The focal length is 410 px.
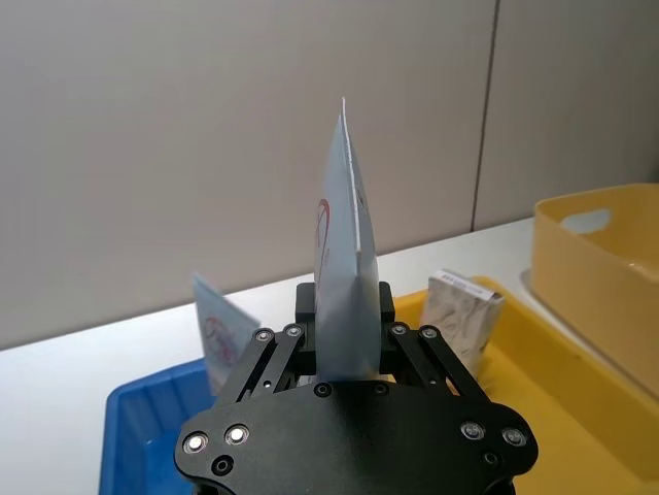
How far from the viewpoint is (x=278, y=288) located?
0.591 meters

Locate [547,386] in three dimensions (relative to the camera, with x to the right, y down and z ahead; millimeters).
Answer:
(219, 137, 401)

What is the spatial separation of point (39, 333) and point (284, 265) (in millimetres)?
314

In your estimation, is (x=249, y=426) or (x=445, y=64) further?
(x=445, y=64)

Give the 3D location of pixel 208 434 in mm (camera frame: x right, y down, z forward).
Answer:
(-33, 50, 109)

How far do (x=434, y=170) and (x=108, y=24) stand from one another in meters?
0.459

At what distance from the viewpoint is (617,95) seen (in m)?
0.708

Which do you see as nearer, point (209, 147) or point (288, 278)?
point (209, 147)

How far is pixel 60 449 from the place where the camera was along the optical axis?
37.2 cm

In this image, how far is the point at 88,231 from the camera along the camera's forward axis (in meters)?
0.450

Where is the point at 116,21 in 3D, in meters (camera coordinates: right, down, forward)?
(-0.198, -0.213, 0.375)

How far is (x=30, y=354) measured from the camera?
0.472 m

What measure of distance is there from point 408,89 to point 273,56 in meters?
0.193

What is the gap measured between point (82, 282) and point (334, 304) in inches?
17.95

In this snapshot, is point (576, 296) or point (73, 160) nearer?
point (73, 160)

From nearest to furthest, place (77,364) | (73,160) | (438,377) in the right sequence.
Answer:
(438,377) → (73,160) → (77,364)

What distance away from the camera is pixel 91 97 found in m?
0.394

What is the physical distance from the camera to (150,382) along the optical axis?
360mm

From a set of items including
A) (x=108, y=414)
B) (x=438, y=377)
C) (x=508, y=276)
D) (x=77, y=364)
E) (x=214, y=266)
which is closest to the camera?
(x=438, y=377)

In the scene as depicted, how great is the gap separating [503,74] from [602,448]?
0.498 metres

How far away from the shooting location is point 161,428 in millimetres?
377

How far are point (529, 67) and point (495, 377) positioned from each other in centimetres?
46.3

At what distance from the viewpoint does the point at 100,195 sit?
1.439 feet
